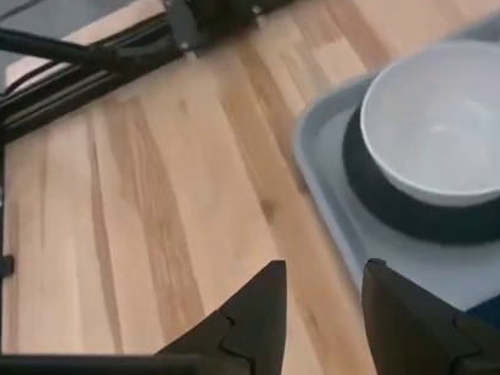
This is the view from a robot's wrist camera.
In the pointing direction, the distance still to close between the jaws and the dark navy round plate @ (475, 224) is 19.6 centimeters.
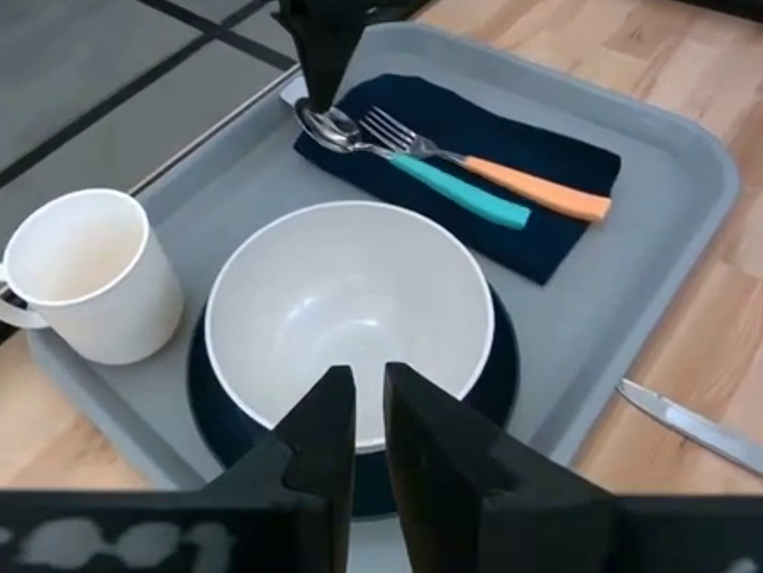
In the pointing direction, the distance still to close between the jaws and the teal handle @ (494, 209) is 30.2 centimeters.
